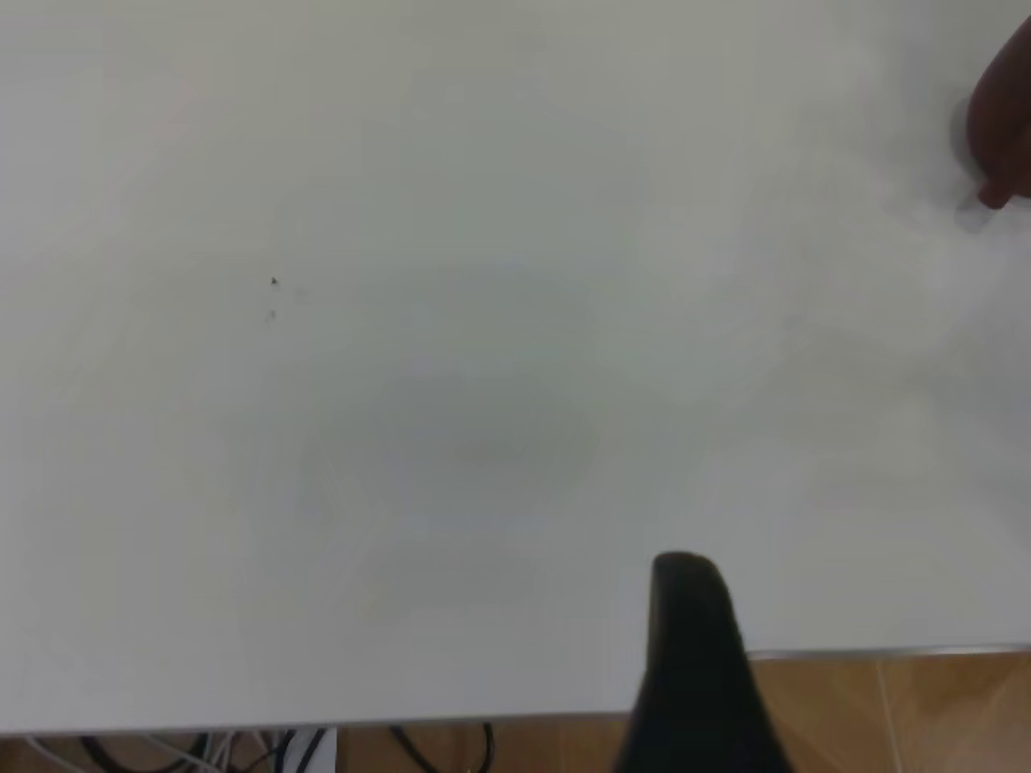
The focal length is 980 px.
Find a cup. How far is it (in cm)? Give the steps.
Position in the image: (1007, 115)
Opposite edges: (997, 53), (997, 208)
Size in pixels = 208 - 53 = 155 px
Physical size ≈ 8.1 cm
Depth = focal length * physical size / size in pixels = 980 * 8.1 / 155 = 51.2 cm
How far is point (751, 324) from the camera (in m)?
0.53
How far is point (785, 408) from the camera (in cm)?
51.3
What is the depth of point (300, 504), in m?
0.50
